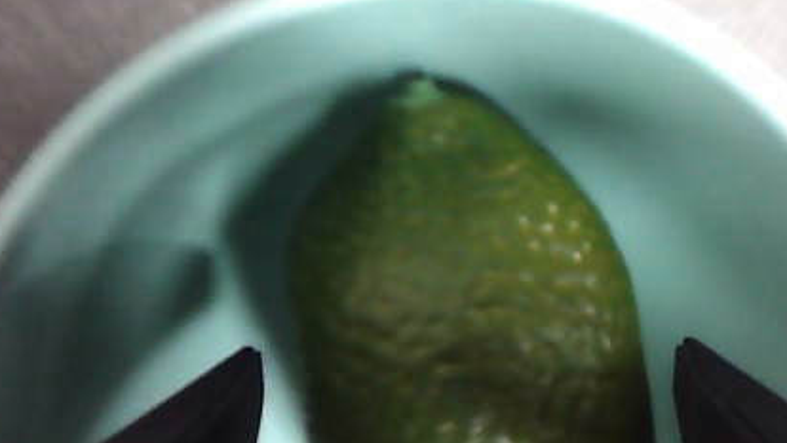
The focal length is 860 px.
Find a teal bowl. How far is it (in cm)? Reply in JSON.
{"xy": [80, 134], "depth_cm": 9.9}
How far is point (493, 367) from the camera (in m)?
0.106
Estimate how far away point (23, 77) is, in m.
0.146
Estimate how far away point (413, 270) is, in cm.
11.0
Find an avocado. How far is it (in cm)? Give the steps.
Location: (479, 348)
Opposite edges: (301, 372), (639, 330)
Size in pixels = sqrt((639 - 301)**2 + (372 - 330)**2) = 341 px
Physical size ~ 4.6 cm
Distance = focal length * physical size / size in pixels = 860 * 4.6 / 341 = 11.6 cm
